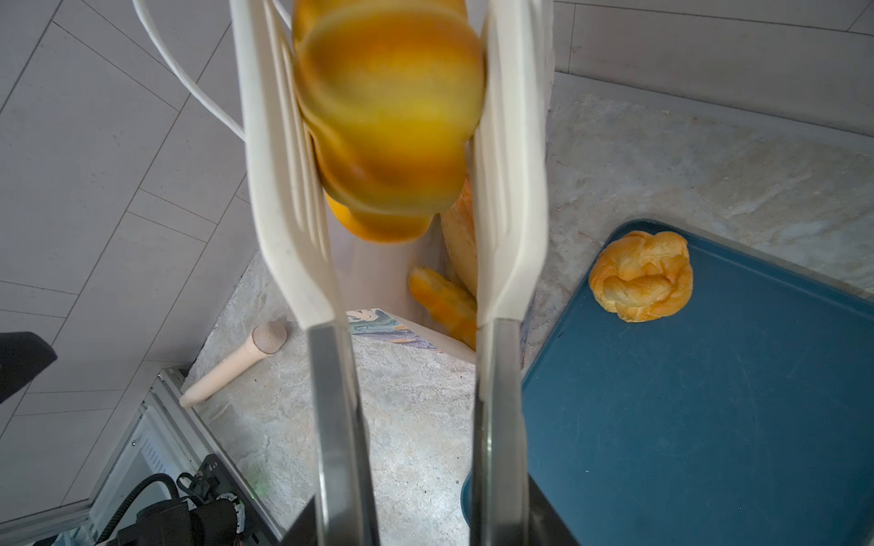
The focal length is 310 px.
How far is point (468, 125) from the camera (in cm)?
8.3
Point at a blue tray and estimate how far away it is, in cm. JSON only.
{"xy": [699, 419], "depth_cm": 29.4}
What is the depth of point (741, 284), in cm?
30.3
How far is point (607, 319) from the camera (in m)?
0.339
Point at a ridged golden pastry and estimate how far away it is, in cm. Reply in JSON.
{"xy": [642, 270], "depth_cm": 29.9}
